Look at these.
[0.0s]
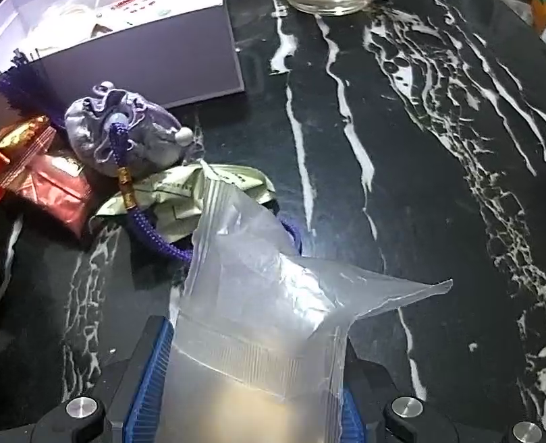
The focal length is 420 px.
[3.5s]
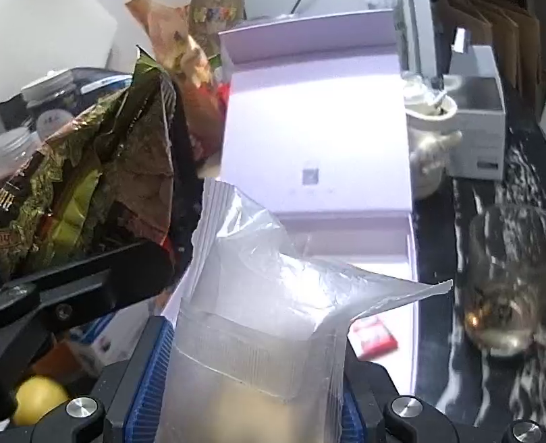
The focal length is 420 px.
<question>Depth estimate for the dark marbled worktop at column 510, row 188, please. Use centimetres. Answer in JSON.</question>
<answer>{"value_cm": 52.7}</answer>
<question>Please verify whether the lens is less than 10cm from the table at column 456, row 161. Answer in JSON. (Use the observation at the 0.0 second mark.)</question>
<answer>{"value": false}</answer>
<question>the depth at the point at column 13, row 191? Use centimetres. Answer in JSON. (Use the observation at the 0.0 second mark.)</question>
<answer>{"value_cm": 18.1}</answer>
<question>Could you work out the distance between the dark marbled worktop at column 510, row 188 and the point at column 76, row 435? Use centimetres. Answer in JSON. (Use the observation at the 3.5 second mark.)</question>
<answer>{"value_cm": 60.4}</answer>
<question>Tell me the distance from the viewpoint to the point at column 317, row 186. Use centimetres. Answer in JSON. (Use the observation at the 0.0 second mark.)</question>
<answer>{"value_cm": 19.0}</answer>
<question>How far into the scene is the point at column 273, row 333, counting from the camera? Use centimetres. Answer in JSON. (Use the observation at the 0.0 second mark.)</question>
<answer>{"value_cm": 10.0}</answer>
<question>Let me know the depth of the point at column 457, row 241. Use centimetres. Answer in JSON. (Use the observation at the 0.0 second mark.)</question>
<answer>{"value_cm": 16.4}</answer>
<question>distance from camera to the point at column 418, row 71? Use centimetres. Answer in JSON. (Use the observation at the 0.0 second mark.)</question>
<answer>{"value_cm": 23.7}</answer>
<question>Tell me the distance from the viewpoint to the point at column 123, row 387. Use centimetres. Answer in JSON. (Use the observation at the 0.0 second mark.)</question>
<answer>{"value_cm": 8.2}</answer>
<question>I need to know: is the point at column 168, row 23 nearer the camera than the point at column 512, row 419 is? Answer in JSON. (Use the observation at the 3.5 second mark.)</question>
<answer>{"value": false}</answer>
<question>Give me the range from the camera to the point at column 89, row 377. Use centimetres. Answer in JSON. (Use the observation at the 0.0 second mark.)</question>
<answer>{"value_cm": 14.5}</answer>
